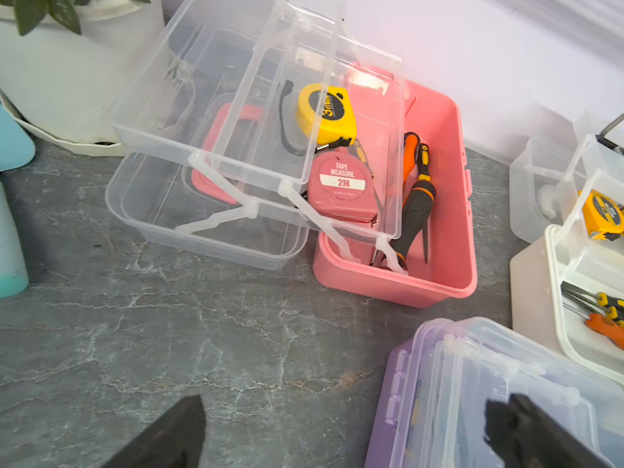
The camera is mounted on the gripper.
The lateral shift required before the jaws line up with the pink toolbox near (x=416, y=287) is 6.3 centimeters right.
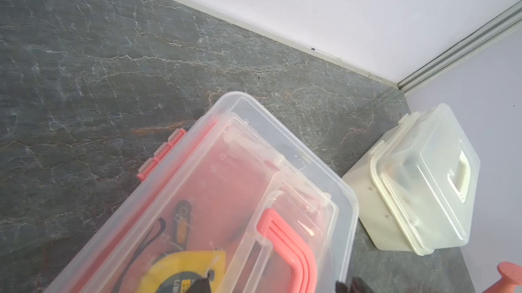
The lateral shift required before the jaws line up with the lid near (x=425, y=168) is 19.3 centimeters right.
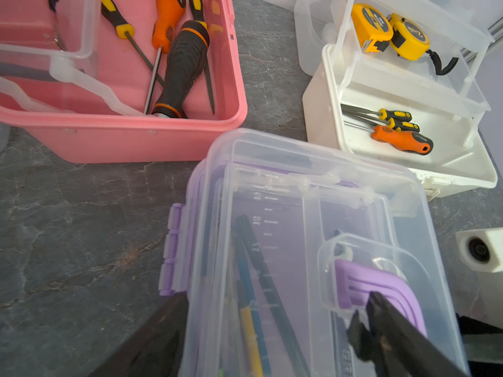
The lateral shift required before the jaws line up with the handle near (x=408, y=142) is 21.1 centimeters right.
